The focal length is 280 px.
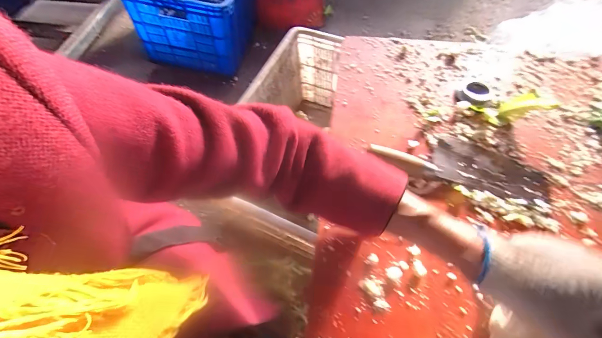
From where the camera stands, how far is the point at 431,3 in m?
1.16

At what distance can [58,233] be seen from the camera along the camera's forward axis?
140mm

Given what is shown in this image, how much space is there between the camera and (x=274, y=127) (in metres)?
0.29

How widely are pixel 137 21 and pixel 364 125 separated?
2.835 feet

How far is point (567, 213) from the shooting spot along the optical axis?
0.39 metres

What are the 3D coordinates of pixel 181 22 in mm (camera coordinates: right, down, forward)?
(-367, -453, 873)

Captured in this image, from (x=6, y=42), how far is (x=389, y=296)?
385 millimetres

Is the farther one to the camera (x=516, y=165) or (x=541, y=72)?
(x=541, y=72)

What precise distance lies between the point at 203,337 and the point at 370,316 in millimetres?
194

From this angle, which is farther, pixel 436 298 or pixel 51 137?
pixel 436 298

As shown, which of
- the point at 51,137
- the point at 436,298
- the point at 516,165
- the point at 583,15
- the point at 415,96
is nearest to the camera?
the point at 51,137

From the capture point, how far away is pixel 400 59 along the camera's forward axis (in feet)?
1.82

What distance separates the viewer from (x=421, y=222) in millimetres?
258

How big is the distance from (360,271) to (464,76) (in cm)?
40.2

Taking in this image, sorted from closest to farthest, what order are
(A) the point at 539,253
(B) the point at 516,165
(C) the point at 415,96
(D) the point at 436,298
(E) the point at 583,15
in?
(A) the point at 539,253 < (D) the point at 436,298 < (B) the point at 516,165 < (C) the point at 415,96 < (E) the point at 583,15

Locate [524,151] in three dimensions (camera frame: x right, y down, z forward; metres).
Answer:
(0.348, -0.027, 0.441)

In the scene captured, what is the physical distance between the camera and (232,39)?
1.12m

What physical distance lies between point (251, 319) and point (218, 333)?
0.06 m

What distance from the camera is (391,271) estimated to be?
1.174 feet

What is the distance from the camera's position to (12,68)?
120 millimetres

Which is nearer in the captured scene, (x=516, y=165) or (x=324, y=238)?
(x=324, y=238)

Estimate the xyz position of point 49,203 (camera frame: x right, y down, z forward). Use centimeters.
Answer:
(-11.7, 1.6, 13.2)
